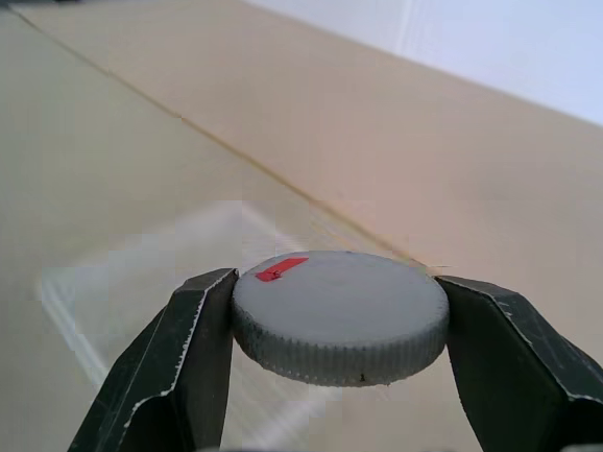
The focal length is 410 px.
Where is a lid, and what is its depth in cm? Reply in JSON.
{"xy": [340, 313], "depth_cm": 8.5}
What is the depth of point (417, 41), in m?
0.57
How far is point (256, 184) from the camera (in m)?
0.30
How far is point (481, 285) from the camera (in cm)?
8.9
